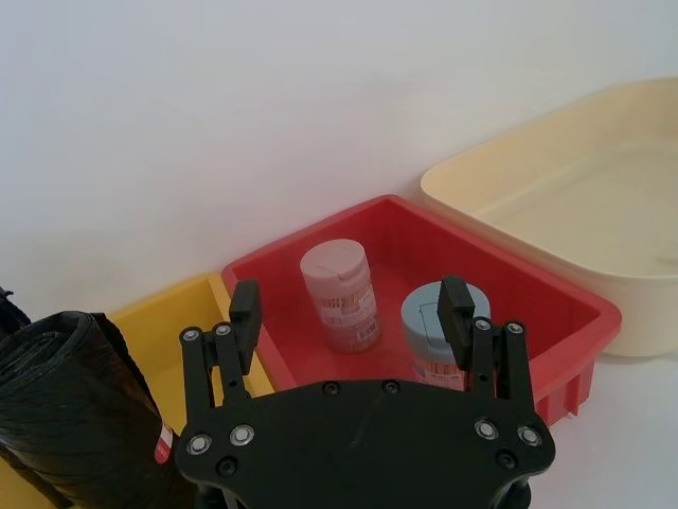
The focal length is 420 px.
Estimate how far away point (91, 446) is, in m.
0.158
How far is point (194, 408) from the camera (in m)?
0.124
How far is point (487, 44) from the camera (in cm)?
40.5
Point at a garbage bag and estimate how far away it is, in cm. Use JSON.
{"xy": [81, 421], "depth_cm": 15.3}
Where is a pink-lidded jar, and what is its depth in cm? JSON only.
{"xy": [335, 269], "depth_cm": 29.6}
